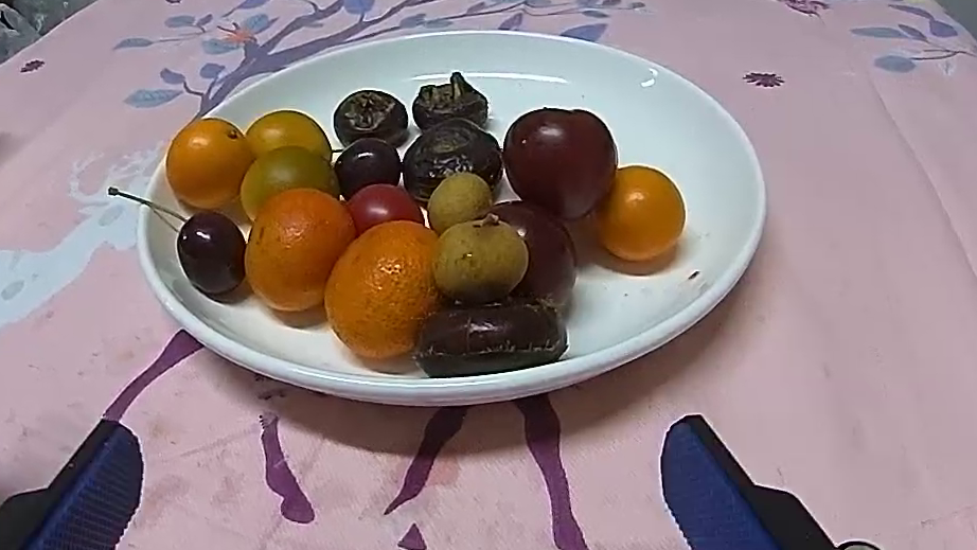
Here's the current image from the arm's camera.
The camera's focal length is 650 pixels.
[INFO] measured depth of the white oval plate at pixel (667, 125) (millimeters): 287
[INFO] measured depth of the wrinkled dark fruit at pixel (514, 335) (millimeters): 166
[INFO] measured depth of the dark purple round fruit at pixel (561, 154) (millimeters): 207
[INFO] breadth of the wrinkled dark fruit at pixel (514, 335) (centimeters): 2
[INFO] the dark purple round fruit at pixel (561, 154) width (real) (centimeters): 4
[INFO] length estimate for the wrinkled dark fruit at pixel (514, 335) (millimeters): 41
